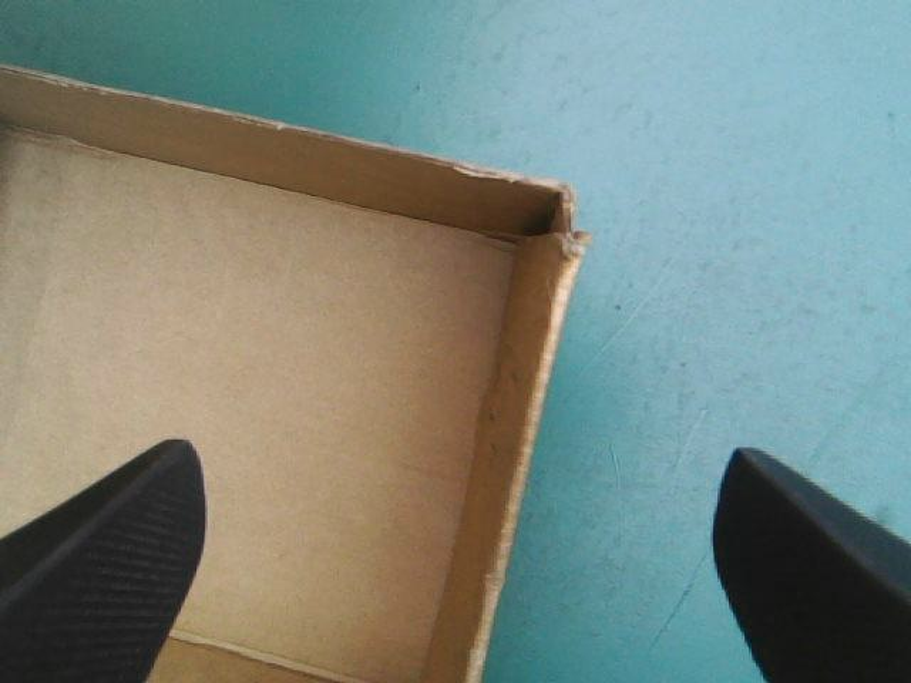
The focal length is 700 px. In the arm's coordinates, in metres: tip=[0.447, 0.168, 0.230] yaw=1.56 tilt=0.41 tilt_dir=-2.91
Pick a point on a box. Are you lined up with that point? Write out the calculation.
Box: pixel (330, 309)
Going straight down, the gripper lands at: (491, 417)
Error right in the picture ≈ -0.061 m
Error up in the picture ≈ 0.036 m
Picture right, in the arm's axes = (cos(yaw), sin(yaw)) = (cos(1.56), sin(1.56)) = (0.011, 1.000)
Picture up, in the arm's axes = (-sin(yaw), cos(yaw)) = (-1.000, 0.011)
Move = error right · picture right + error up · picture up = -0.061 · (0.011, 1.000) + 0.036 · (-1.000, 0.011) = (-0.037, -0.061) m
Target = tip + move = (0.447, 0.168) + (-0.037, -0.061) = (0.410, 0.107) m
Distance to move = √((-0.037)² + (-0.061)²) = 0.071 m
Lined up (within 0.02 m)? 0.071 ≥ 0.02, so no
